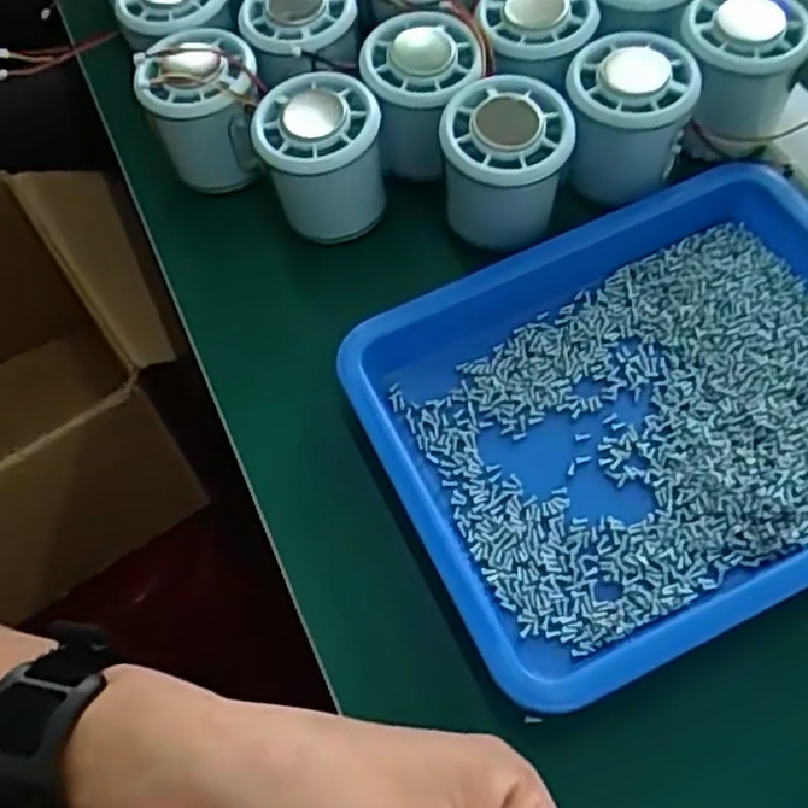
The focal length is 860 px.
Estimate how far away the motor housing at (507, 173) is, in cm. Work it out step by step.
Edges: (507, 74), (507, 251)
Real size ≈ 8.0 cm
Size in pixels = 251 - 74 = 177 px
Distance = focal length × real size / size in pixels = 860 × 8.0 / 177 = 38.9 cm
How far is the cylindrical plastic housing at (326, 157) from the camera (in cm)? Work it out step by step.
Edges: (325, 71), (324, 244)
Real size ≈ 8.1 cm
Size in pixels = √((325 - 324)² + (244 - 71)²) = 173 px
Distance = focal length × real size / size in pixels = 860 × 8.1 / 173 = 40.3 cm
